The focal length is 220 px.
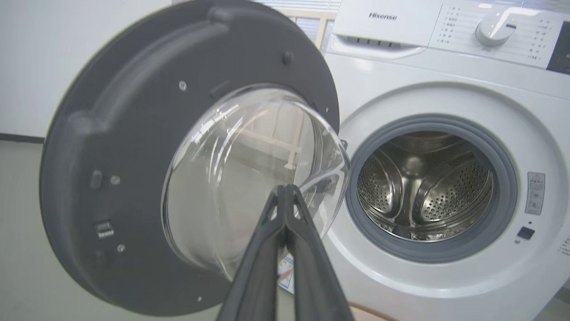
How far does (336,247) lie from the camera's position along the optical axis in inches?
24.28

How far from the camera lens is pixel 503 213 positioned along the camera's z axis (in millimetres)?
474

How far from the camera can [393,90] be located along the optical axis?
0.51 meters

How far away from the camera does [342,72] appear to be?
0.54 metres

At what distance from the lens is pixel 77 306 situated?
447mm

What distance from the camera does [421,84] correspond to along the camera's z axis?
48.9cm

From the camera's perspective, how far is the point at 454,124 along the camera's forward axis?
48.1 cm

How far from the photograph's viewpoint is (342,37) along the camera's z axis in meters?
0.56

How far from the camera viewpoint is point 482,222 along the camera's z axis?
1.658ft
